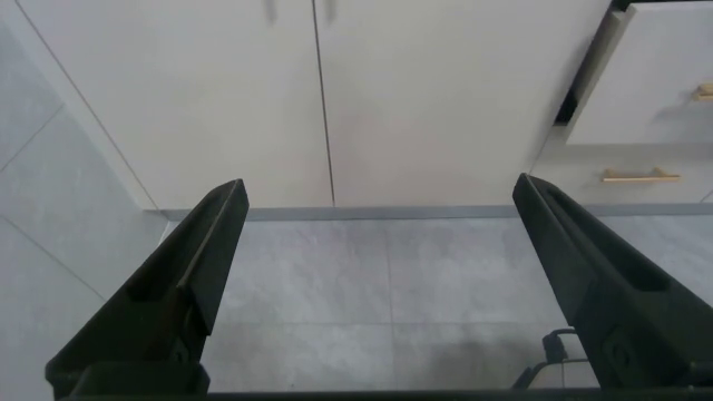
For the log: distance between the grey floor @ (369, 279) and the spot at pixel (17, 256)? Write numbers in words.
Sixty-three centimetres
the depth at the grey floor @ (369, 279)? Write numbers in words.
Eighty-three centimetres
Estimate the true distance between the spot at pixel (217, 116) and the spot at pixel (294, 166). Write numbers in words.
Seventeen centimetres
